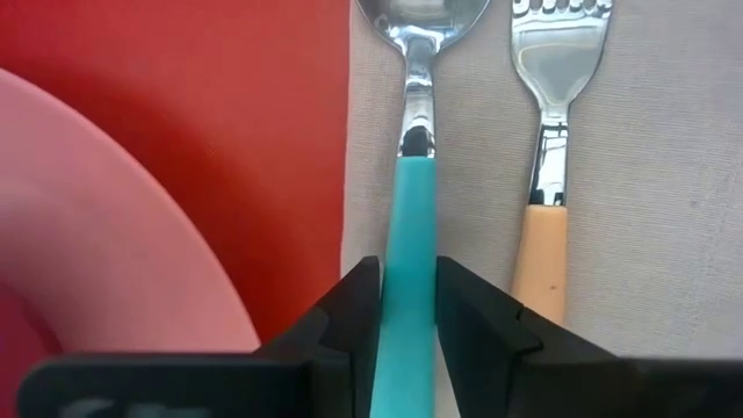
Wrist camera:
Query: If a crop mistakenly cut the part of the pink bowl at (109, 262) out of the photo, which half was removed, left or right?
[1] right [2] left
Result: [2] left
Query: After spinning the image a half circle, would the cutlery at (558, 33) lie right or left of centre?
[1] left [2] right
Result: [1] left
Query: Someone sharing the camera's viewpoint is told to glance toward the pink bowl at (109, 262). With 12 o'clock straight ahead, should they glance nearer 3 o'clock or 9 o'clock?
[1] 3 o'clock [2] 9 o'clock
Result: [2] 9 o'clock
